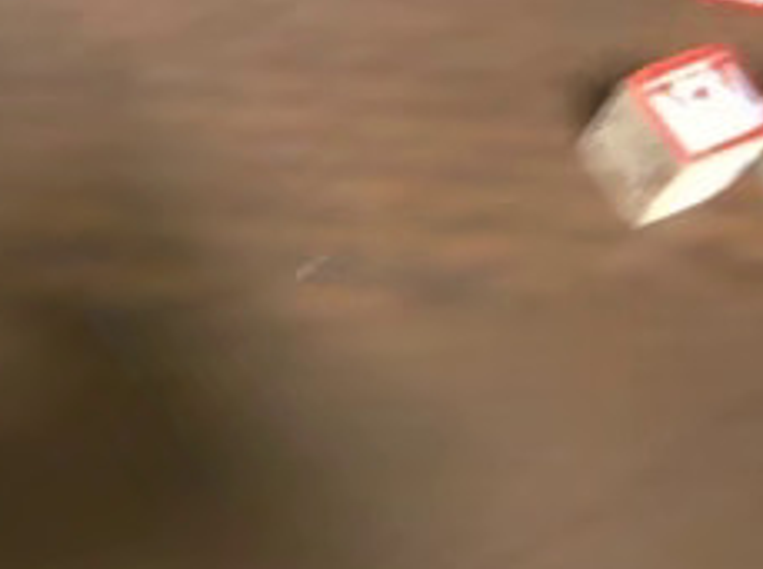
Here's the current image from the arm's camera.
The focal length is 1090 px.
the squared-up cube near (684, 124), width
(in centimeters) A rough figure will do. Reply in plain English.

Around 4 cm across.

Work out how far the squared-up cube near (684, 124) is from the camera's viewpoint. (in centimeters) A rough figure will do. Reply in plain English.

27 cm from the camera.

